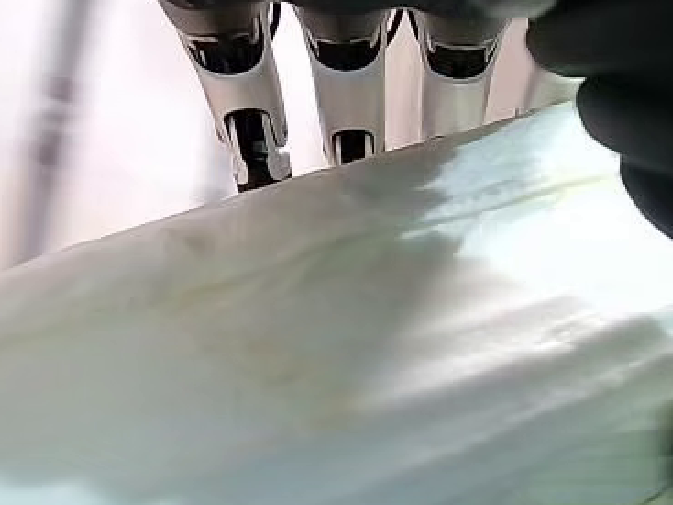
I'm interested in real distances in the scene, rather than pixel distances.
Input: Could you work out the distance between pixel (48, 347) and pixel (330, 118)?
Output: 0.087 m.
Input: Which is at less depth: pixel (48, 347) or pixel (330, 118)?
Output: Pixel (48, 347).
Input: What depth does the camera see pixel (342, 463) at?
Output: 0.094 m.
Input: Find the depth of pixel (197, 401).
Output: 0.095 m.
Input: the depth at pixel (79, 296)?
Output: 0.100 m.
Input: For this image, determine the depth of pixel (213, 349).
Output: 0.097 m.
Input: is the camera less than 0.06 m away from pixel (107, 246)
(yes/no)
Output: No.
